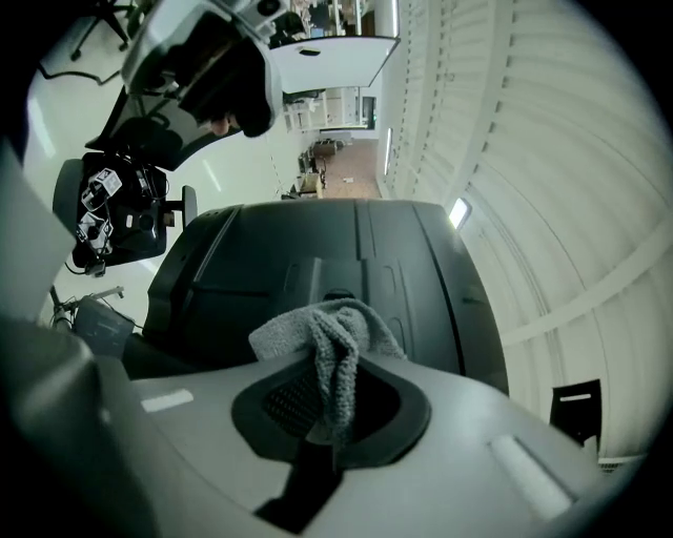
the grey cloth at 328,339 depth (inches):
3.7
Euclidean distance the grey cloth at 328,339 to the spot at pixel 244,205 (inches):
17.4
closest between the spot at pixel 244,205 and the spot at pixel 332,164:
spot at pixel 244,205
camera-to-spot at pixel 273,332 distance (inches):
4.4
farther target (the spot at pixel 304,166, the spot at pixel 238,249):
spot at pixel 304,166
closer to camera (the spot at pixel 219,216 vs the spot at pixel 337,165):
spot at pixel 219,216
